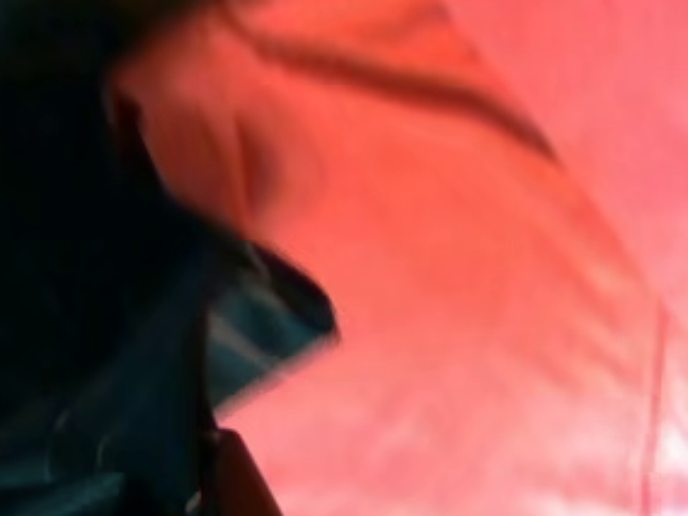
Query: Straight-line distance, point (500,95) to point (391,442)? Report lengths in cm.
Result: I get 10.0 cm.
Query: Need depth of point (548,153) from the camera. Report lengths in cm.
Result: Point (548,153) sits about 18.8 cm away.
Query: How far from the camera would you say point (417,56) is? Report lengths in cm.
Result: Looks like 17.0 cm.
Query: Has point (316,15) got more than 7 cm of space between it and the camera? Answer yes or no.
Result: Yes
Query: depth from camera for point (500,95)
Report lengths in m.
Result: 0.178 m, roughly.
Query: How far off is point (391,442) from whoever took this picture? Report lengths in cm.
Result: Looks like 22.5 cm.
